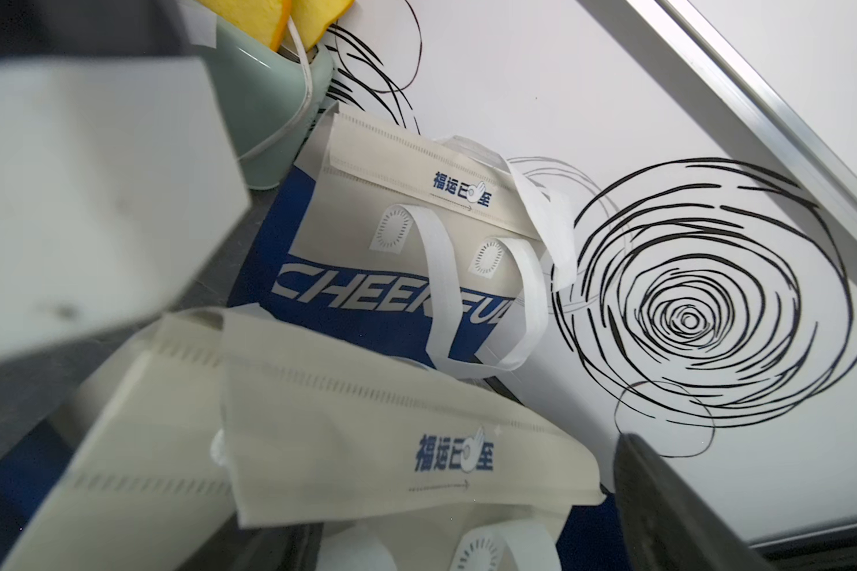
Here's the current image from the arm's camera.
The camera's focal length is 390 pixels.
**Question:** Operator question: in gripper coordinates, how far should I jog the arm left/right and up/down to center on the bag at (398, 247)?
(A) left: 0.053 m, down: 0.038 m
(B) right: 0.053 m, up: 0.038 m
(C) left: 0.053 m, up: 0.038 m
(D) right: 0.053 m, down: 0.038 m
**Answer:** A

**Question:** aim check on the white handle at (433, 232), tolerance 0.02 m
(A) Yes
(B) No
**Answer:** B

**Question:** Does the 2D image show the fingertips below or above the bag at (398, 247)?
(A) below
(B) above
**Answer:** A

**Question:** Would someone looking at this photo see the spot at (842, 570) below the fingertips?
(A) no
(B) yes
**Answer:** B

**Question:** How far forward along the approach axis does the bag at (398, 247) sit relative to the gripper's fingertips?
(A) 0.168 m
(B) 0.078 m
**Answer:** A

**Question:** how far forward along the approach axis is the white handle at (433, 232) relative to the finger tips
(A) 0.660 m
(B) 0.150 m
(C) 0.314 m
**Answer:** B

